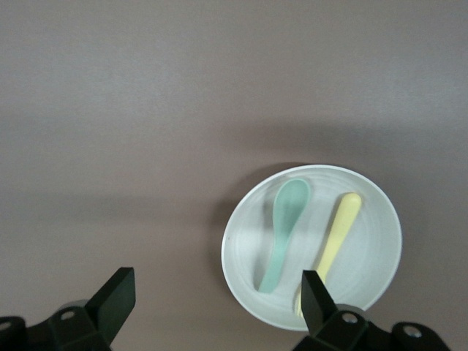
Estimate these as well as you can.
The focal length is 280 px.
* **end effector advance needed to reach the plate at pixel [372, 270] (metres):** 0.164
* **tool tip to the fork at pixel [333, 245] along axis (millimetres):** 160
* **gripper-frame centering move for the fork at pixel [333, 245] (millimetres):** right by 122, down by 29
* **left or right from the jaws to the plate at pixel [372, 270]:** right
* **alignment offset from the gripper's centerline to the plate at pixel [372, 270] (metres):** right by 0.171, down by 0.061
